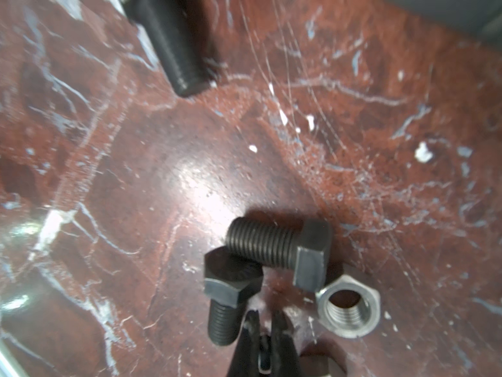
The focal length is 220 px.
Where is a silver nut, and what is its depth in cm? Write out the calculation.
Position in the image: (351, 322)
Edge pixels: (328, 329), (372, 280)
Span in pixels = √((372 − 328)² + (329 − 280)²) = 66 px
Actual span ≈ 2.6 cm
Distance from the camera = focal length × actual span / span in pixels = 220 × 2.6 / 66 = 8.7 cm
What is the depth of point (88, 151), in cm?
11.6
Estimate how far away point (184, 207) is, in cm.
10.8
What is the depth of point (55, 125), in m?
0.118
